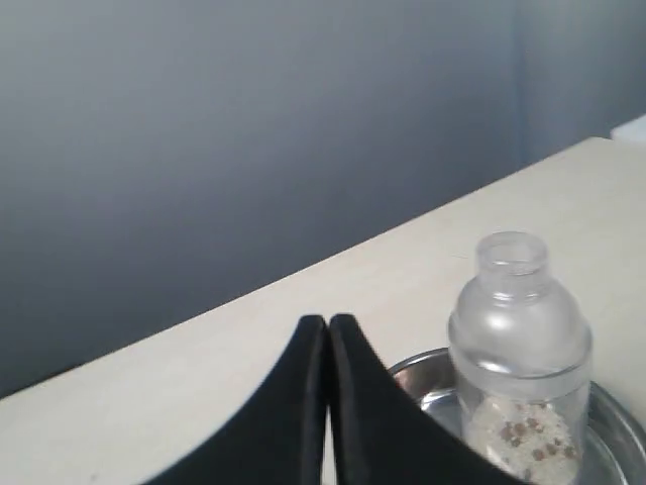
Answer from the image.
The extra depth of the spot at column 629, row 289 over the steel dish at pixel column 418, row 369 is 7.4cm.
The scene depth at the spot at column 393, row 305 is 61.1cm.
The camera's distance to the spot at column 375, row 336 comes out to 56.7cm.
The image puts the spot at column 398, row 262 at a depth of 69.7cm.
